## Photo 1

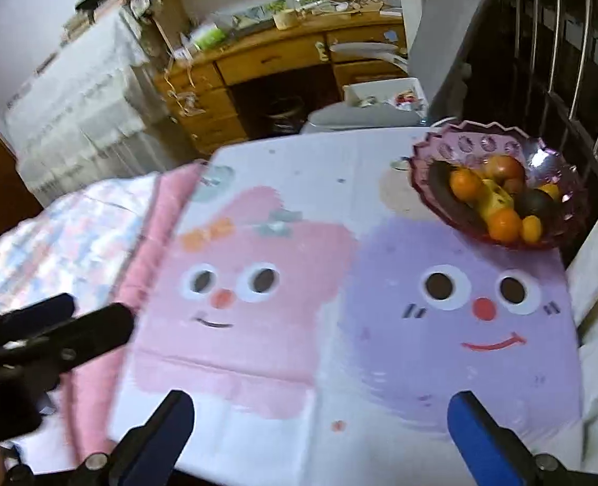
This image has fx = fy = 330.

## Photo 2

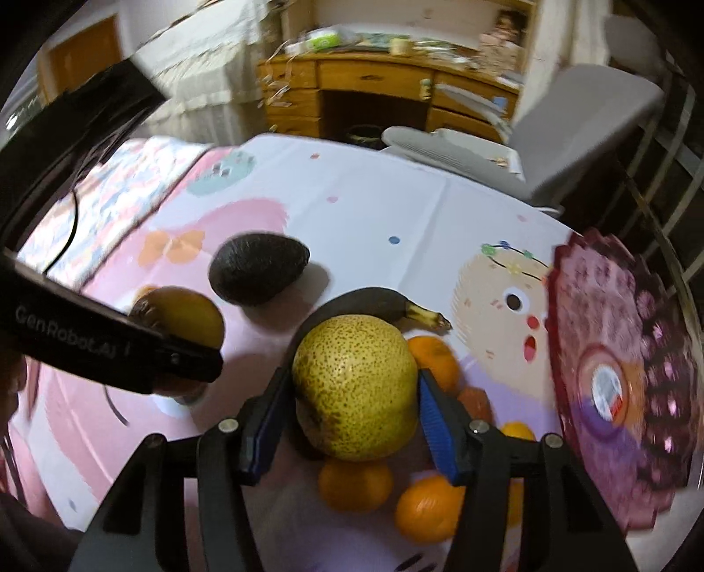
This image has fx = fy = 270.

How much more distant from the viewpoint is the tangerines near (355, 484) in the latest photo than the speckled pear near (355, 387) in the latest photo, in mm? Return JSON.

{"estimate_mm": 25}

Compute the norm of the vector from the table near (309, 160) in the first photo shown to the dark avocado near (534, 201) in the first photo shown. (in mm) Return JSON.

{"estimate_mm": 410}

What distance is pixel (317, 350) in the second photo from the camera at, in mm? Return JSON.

{"estimate_mm": 109}

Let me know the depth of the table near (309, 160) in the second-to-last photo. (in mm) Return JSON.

{"estimate_mm": 621}

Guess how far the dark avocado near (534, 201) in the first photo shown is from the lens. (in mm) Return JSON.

{"estimate_mm": 340}

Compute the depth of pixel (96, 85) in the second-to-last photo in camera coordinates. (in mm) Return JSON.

{"estimate_mm": 1392}

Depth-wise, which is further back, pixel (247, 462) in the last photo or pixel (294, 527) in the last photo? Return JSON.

{"estimate": "pixel (294, 527) in the last photo"}

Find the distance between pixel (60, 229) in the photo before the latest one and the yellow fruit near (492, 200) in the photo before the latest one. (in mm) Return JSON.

{"estimate_mm": 1460}

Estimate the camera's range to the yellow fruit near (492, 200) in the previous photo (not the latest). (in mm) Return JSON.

{"estimate_mm": 371}

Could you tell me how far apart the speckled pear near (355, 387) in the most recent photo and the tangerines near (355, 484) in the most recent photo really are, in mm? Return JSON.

{"estimate_mm": 71}

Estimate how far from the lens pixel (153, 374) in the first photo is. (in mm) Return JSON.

{"estimate_mm": 429}

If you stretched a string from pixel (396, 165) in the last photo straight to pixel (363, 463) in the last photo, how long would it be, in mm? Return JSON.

{"estimate_mm": 348}

